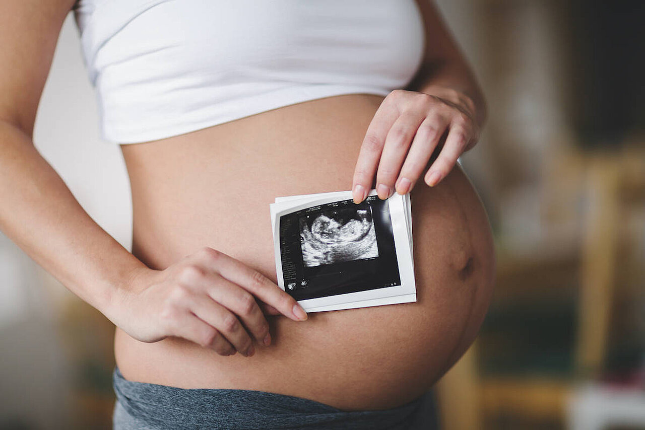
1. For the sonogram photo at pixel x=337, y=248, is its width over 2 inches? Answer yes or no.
Yes.
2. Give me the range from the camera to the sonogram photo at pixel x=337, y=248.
Approx. 24.7 inches.
